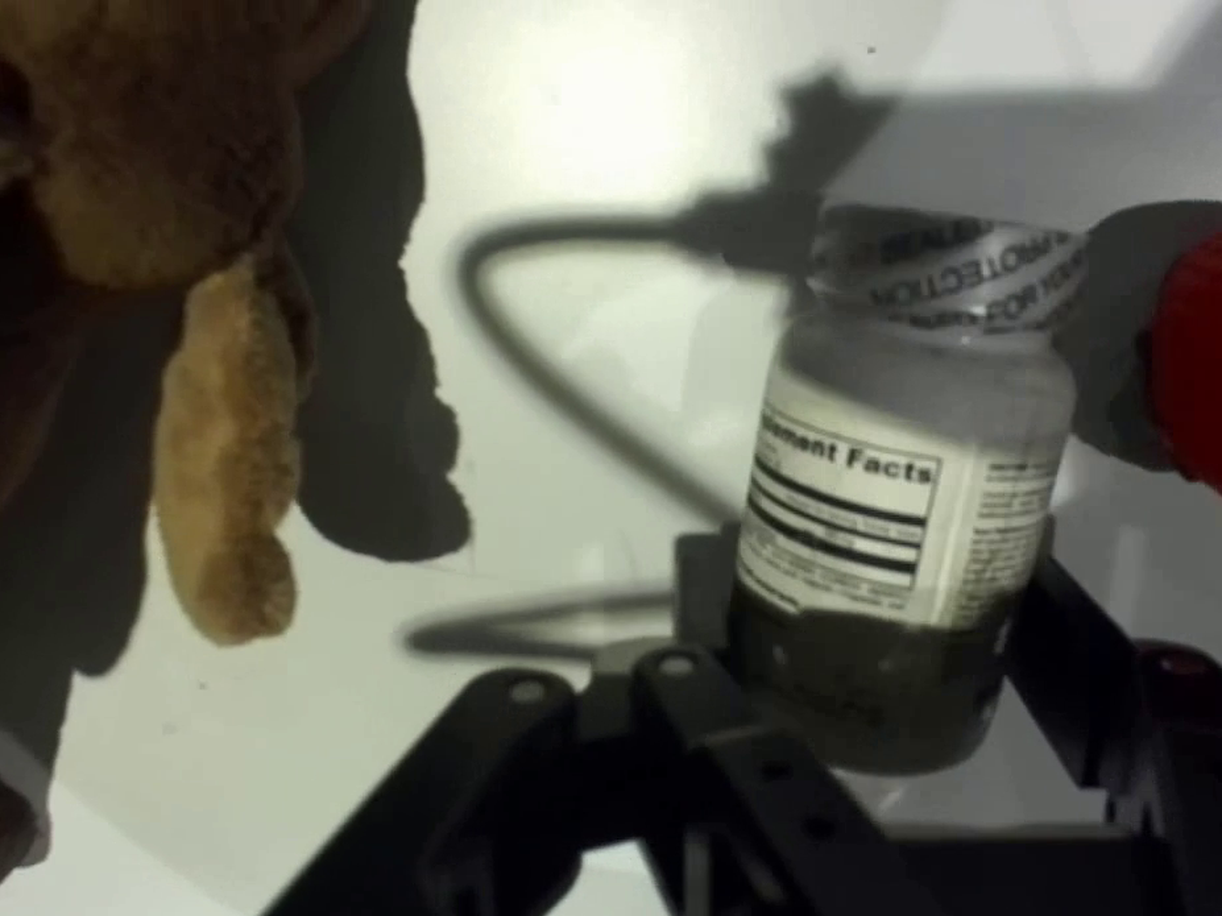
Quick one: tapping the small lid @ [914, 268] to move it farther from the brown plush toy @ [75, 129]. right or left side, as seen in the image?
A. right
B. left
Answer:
B. left
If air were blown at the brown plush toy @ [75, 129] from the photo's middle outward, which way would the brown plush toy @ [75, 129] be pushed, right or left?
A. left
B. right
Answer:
A. left
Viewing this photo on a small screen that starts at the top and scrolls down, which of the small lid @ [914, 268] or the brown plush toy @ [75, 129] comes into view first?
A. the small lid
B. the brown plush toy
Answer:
B. the brown plush toy
